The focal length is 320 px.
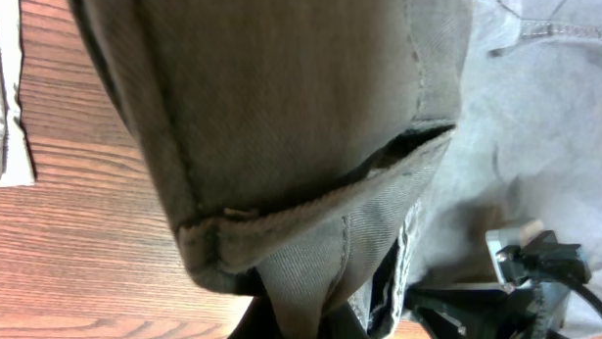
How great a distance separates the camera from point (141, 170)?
0.742 feet

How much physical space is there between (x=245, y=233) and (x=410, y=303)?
26.6 centimetres

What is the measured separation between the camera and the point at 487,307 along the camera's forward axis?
0.226 metres

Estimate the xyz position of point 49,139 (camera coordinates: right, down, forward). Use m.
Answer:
(-0.168, -0.020, 0.211)

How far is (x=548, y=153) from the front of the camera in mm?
240

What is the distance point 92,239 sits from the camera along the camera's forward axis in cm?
24.3

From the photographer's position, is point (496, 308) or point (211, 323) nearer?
point (496, 308)

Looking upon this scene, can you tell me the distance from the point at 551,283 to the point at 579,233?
11.2cm

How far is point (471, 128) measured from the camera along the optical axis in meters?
0.233

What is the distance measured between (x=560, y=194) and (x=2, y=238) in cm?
43.3

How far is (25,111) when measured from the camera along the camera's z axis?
0.202 m

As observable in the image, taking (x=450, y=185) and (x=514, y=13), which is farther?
(x=450, y=185)

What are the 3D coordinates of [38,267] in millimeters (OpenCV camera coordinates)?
(-206, 77, 247)

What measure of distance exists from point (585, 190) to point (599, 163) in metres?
0.023

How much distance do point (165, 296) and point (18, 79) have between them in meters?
0.190

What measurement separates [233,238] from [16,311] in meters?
0.316

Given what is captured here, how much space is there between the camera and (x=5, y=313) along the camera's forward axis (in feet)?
0.853

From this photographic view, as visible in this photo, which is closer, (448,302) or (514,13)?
(514,13)

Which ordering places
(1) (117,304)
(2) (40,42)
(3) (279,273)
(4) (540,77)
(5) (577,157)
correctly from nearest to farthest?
(3) (279,273) < (2) (40,42) < (4) (540,77) < (5) (577,157) < (1) (117,304)

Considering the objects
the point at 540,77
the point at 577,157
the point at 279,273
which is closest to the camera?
the point at 279,273

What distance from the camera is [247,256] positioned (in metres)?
0.060

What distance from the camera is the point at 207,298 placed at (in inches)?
10.88

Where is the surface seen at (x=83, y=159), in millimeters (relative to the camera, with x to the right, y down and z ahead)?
(-150, -7, 218)
